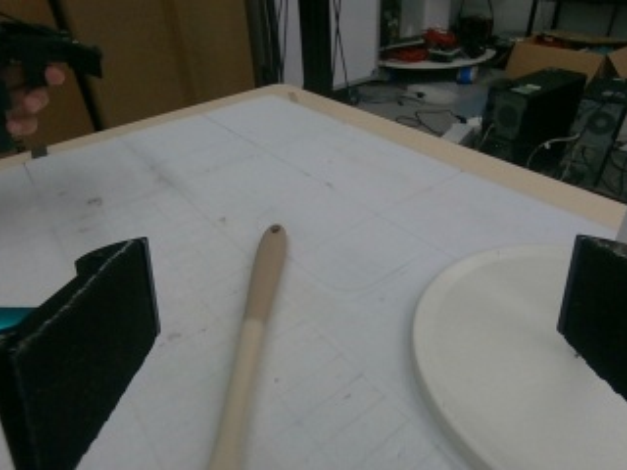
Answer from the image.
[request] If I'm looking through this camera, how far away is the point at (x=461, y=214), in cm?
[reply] about 39.1 cm
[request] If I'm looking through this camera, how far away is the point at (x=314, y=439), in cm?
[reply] about 22.6 cm
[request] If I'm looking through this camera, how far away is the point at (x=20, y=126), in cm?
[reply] about 40.2 cm
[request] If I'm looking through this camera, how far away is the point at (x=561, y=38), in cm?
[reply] about 246.9 cm
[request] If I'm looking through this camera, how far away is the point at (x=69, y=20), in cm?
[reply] about 156.9 cm
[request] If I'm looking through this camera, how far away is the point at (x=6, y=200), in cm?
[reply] about 47.0 cm
